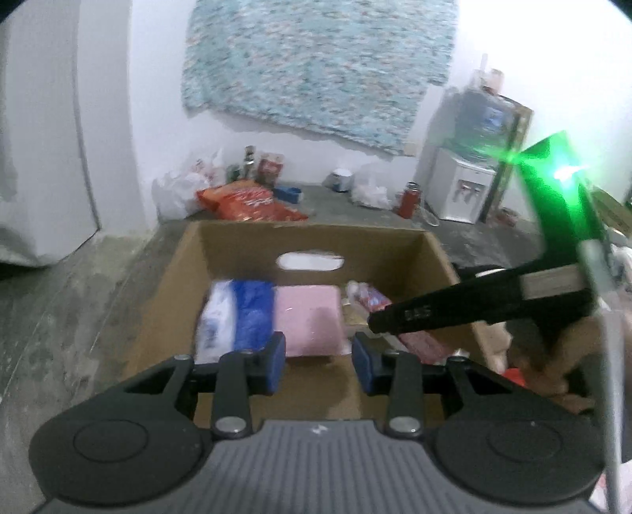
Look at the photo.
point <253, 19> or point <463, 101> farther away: Point <463, 101>
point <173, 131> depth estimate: 123.5cm
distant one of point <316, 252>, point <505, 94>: Point <505, 94>
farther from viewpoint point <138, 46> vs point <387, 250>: Point <138, 46>
